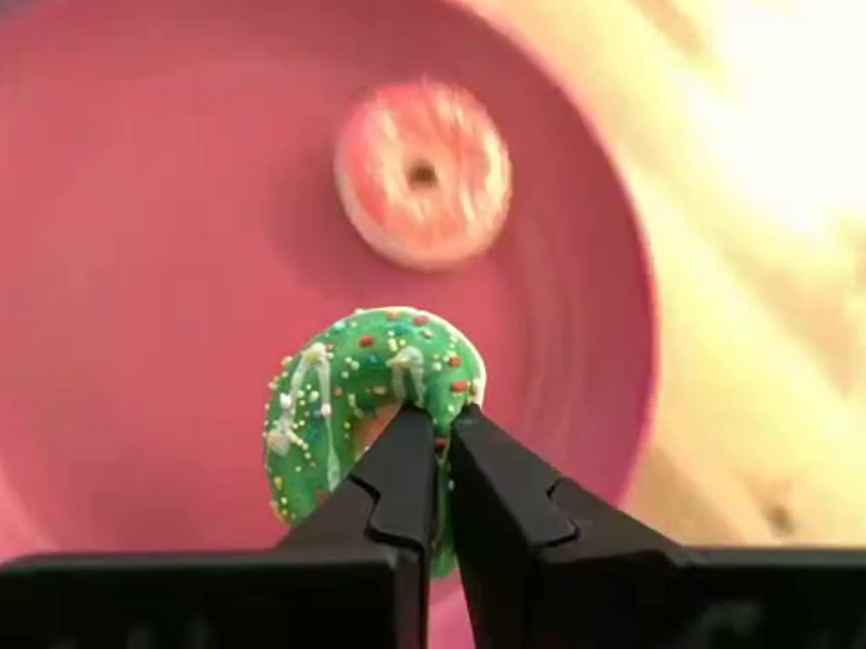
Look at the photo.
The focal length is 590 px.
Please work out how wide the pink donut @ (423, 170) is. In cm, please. 4.7 cm.
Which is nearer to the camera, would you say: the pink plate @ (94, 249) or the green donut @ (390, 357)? The green donut.
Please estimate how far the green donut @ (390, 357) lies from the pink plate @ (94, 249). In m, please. 0.091 m.
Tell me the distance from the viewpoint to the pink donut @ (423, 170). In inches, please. 6.0 in.
